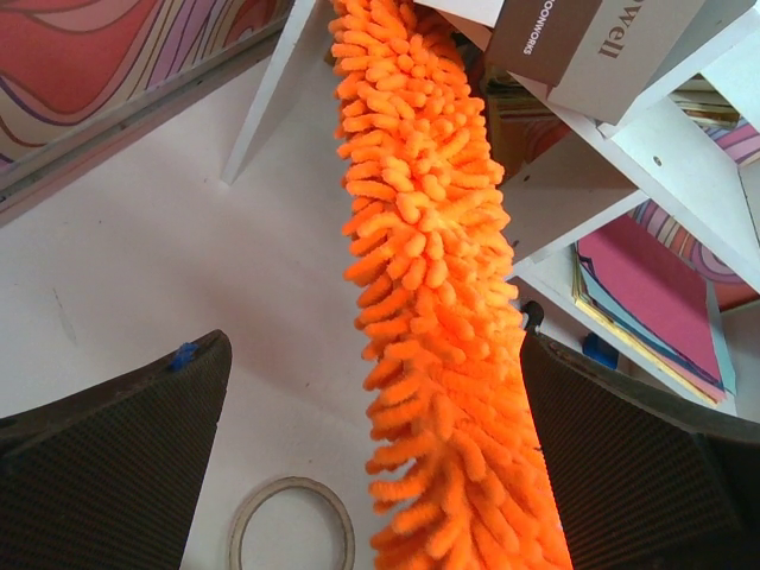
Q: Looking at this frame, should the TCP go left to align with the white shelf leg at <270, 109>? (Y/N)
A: Y
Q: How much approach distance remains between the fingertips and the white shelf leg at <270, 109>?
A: Looks like 263 mm.
